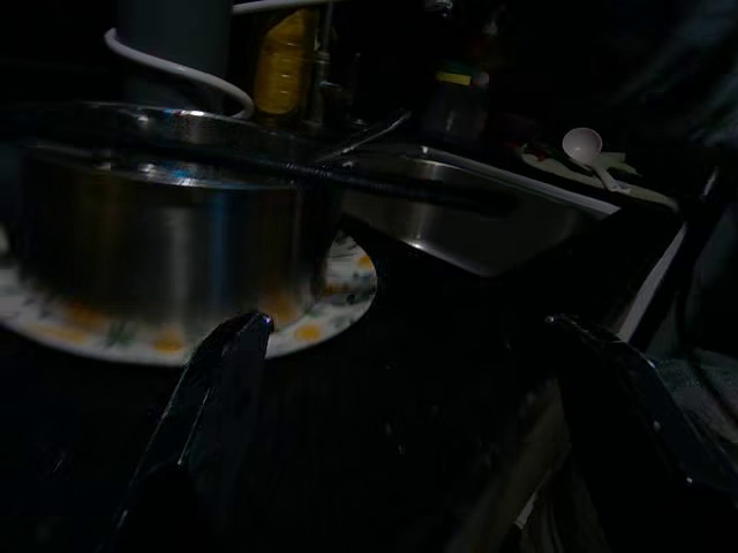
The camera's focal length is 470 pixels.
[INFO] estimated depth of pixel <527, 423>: 19.3 cm
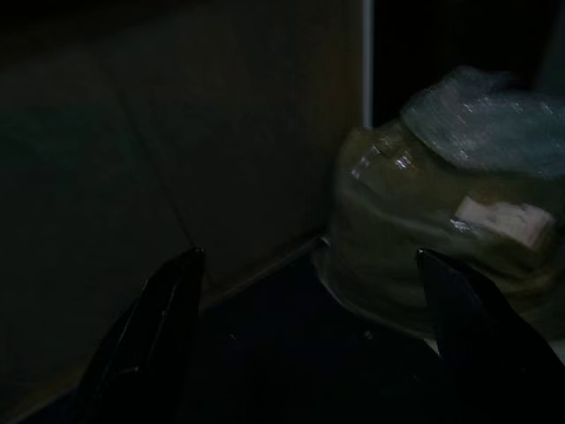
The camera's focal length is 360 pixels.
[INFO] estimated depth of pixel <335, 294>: 93.7 cm
